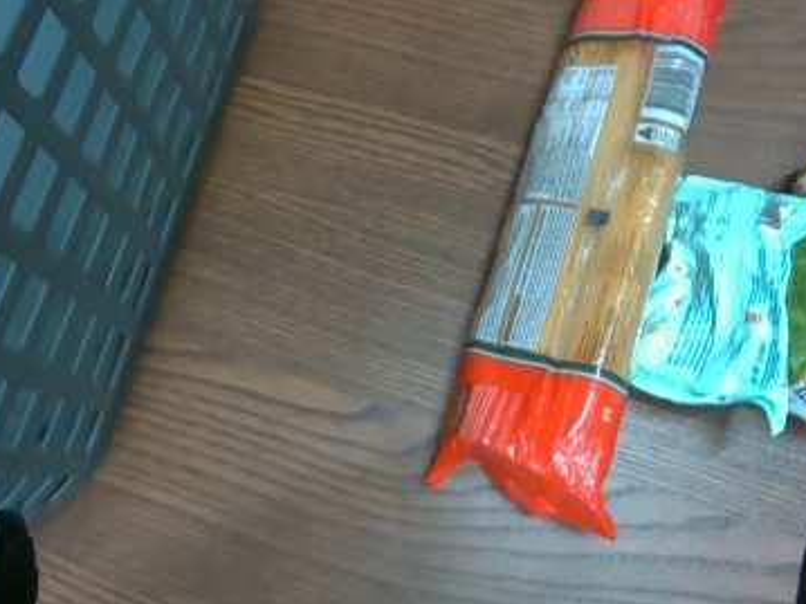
<question>To list the long orange-red package after the teal packet @ (708, 358) when naming things across the image from one edge to the other, which edge, left or right, do you begin at?</question>
<answer>Right.</answer>
<question>Where would you grab the teal packet @ (708, 358), its left or right side, to pull it out toward the nearest side edge of the image?</question>
<answer>Right.</answer>
<question>Would an arrow drawn from the gripper pointing away from the long orange-red package aim to the right or left?</question>
<answer>Left.</answer>
